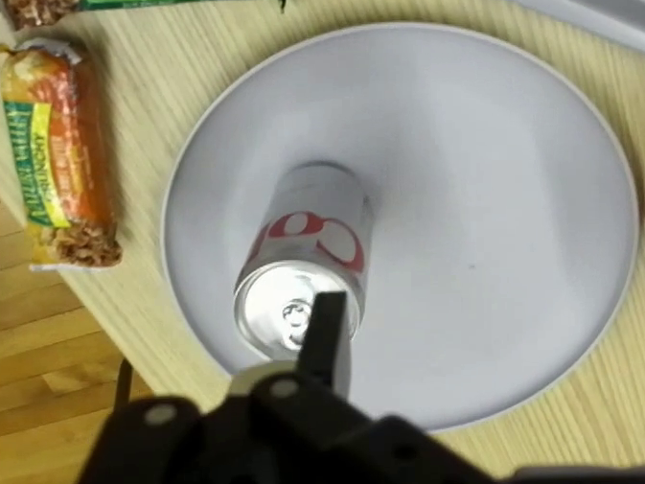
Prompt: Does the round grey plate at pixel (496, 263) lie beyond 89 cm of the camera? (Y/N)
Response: N

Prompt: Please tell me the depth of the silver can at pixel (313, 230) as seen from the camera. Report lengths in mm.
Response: The camera is 320 mm from the silver can at pixel (313, 230).

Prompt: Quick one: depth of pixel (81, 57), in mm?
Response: Close to 356 mm.

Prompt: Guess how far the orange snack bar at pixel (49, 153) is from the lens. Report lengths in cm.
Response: Roughly 36 cm from the viewpoint.

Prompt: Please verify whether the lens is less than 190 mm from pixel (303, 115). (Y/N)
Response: N

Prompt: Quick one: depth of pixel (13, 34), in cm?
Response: Maybe 37 cm.

